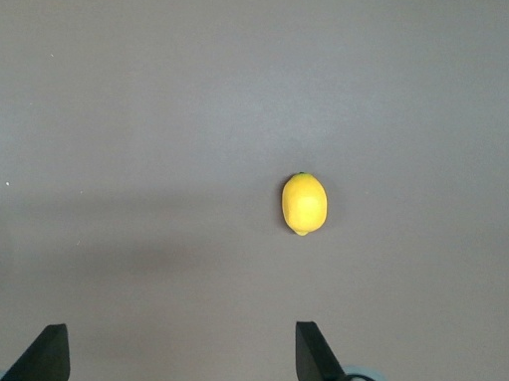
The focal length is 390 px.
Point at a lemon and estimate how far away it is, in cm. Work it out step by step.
Location: (303, 192)
Endpoints: (290, 177), (316, 227)
Apparent span = √((316 − 290)² + (227 − 177)²) = 56 px
True span ≈ 8.1 cm
Distance from the camera = focal length × true span ÷ apparent span = 390 × 8.1 ÷ 56 = 56.4 cm
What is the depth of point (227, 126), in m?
0.588
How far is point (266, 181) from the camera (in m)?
0.595
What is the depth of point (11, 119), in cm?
59.5
